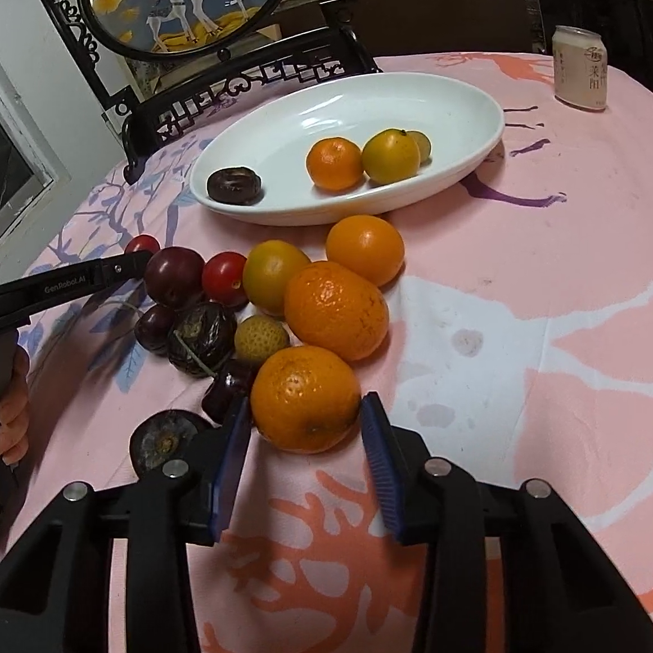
Which side of the photo is the white plate at (460, 118) not on, right or left?
=> left
Does hugging the left side of the frame give less or more clearance from the dark brown fruit at (172, 276) than hugging the right side?
=> less
Looking from the camera, on which side of the dark brown fruit at (172, 276) would you fail to find the orange at (304, 398), left or right?
=> left
If y increases upward from the bottom of the image, is the y of the orange at (304, 398) minus the y of the dark brown fruit at (172, 276) negative or positive?
=> negative
